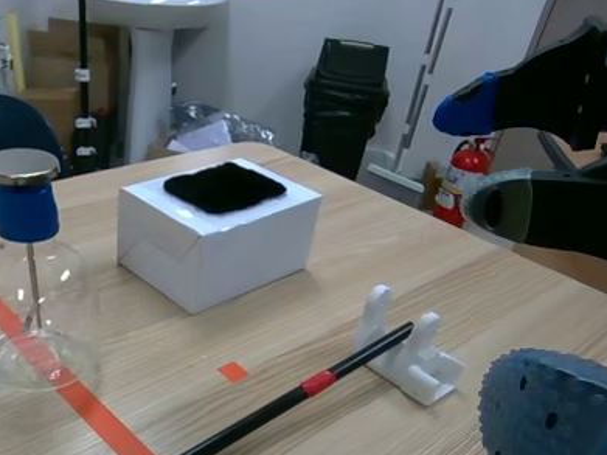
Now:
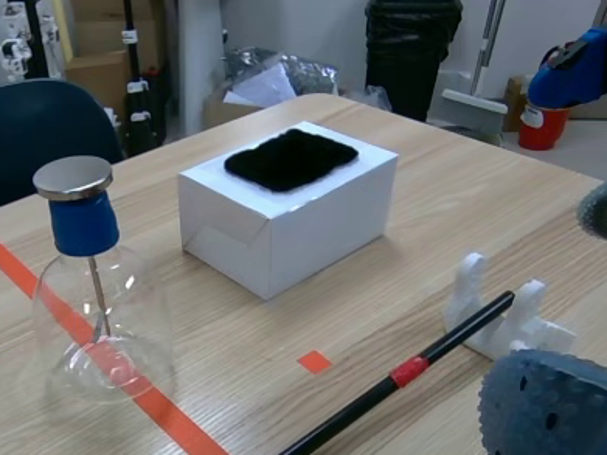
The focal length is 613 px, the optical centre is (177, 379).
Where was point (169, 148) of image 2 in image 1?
[112, 172]
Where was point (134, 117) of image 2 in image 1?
[80, 151]
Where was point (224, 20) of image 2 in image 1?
[174, 74]
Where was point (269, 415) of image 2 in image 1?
[187, 414]
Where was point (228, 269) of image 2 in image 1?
[159, 282]
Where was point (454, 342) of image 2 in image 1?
[360, 361]
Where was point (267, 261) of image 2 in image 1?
[196, 276]
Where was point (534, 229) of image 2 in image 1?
[436, 277]
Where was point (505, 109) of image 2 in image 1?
[422, 188]
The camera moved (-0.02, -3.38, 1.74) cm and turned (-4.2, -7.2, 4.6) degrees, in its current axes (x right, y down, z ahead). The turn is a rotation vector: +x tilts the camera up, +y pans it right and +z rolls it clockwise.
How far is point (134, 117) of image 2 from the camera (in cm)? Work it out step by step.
In image 1: (80, 151)
Lens distortion: small
Corrected for the turn = (80, 151) rotated by (4.2, 7.2, -4.6) degrees = (136, 108)
Shift in y = 108 - 117 = -9 px, too small to triangulate
Estimated depth ≈ 207.2 cm
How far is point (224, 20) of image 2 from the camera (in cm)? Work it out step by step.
In image 1: (174, 74)
Lens distortion: small
Corrected for the turn = (174, 74) rotated by (4.2, 7.2, -4.6) degrees = (225, 12)
Shift in y = 12 - 20 = -8 px, too small to triangulate
Estimated depth ≈ 231.3 cm
